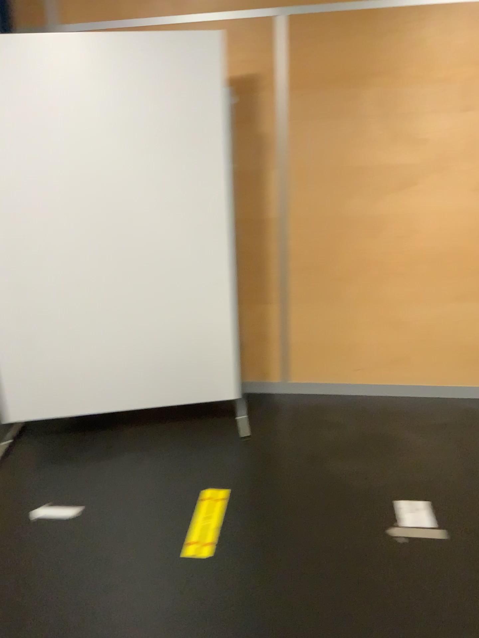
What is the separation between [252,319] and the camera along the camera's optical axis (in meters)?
3.08

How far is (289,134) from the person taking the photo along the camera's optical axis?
2781mm

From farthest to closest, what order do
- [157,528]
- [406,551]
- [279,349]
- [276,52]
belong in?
[279,349] → [276,52] → [157,528] → [406,551]

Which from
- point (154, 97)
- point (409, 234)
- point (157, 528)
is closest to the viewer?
point (157, 528)

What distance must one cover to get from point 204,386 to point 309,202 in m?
1.15

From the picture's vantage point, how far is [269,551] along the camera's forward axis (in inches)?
78.2

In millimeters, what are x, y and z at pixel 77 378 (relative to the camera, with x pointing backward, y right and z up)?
(-2734, -828, -344)

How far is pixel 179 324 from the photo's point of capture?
2.74m

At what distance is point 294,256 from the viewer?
2.98 metres

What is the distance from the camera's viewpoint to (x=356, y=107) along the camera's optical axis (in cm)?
270

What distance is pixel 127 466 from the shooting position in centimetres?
256

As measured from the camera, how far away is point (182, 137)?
8.04 ft

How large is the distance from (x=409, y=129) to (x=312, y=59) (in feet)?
1.97

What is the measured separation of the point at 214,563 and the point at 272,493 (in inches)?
18.2

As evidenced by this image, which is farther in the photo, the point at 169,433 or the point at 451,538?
the point at 169,433

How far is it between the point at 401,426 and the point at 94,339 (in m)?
1.65

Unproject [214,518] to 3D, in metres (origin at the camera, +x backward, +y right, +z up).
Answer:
(-2.16, -0.10, -0.84)

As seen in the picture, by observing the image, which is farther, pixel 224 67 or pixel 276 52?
pixel 276 52

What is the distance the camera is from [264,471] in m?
2.48

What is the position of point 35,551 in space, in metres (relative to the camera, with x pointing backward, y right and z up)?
(-2.04, -0.78, -0.91)

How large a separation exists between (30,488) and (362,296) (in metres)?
1.96

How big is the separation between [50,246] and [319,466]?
164 cm
